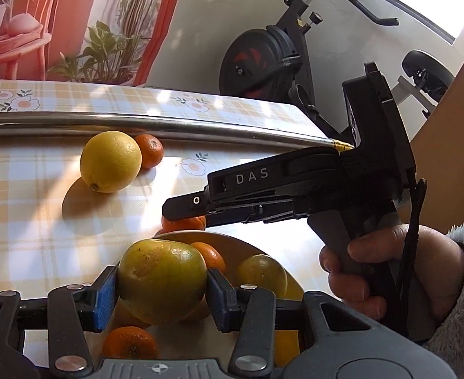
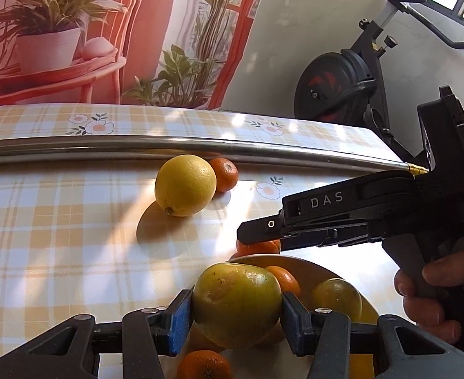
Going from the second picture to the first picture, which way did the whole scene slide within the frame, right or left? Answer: left
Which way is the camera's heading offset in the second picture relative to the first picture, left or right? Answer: left
